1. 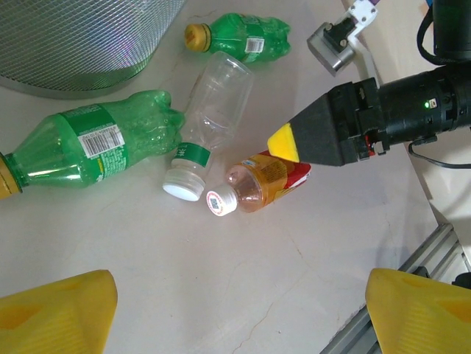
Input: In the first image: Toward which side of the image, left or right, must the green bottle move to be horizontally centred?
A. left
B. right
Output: B
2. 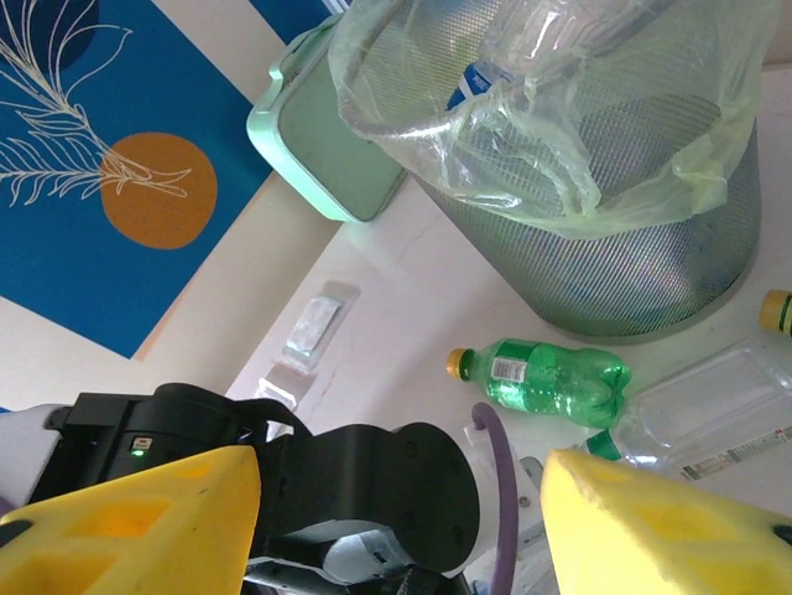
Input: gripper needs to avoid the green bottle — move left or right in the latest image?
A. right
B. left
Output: B
